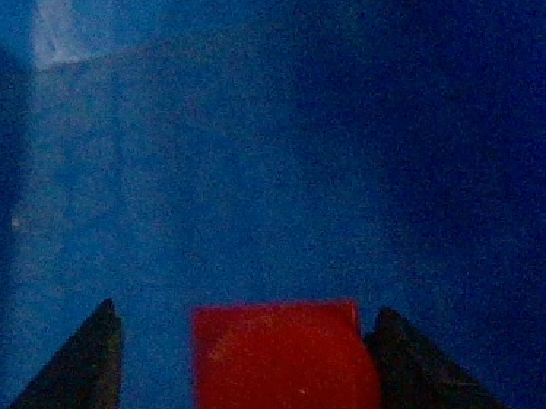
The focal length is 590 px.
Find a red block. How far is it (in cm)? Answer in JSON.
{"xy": [285, 393], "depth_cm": 8.5}
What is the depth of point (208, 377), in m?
0.089
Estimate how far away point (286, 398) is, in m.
0.085
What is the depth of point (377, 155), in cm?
30.4
